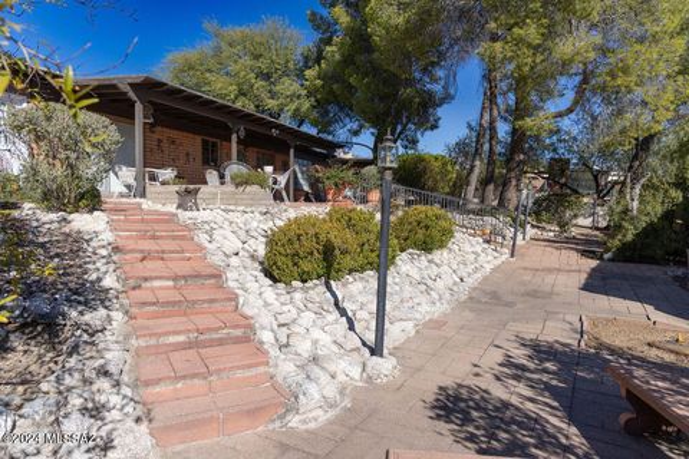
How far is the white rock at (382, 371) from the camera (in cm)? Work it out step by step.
Edge pixels: (364, 368), (400, 368)
Actual span ≈ 31.2 cm
Span in pixels = 400 - 364 = 36 px
Focal length ≈ 420 px
Depth = focal length · actual span / span in pixels = 420 · 31.2 / 36 = 364.0 cm
